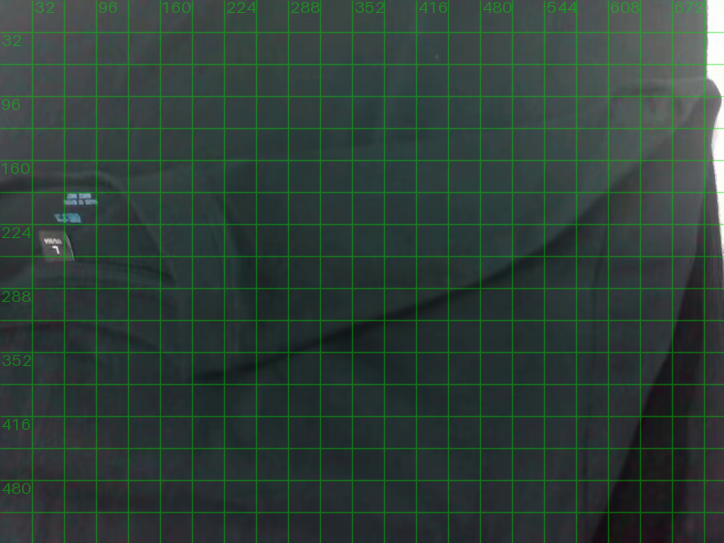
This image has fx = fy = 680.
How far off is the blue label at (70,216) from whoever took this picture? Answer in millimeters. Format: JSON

{"value_mm": 336}

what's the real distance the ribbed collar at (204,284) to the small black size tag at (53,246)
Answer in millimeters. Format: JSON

{"value_mm": 98}

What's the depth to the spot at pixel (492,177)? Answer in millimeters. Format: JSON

{"value_mm": 253}

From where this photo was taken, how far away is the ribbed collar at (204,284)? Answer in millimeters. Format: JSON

{"value_mm": 283}

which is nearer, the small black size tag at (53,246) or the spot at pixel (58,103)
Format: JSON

{"value": "small black size tag at (53,246)"}

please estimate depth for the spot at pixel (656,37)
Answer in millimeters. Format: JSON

{"value_mm": 255}

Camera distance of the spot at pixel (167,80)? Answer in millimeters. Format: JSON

{"value_mm": 353}

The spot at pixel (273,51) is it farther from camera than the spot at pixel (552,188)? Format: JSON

{"value": true}

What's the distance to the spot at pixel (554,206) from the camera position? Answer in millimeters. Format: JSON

{"value_mm": 239}

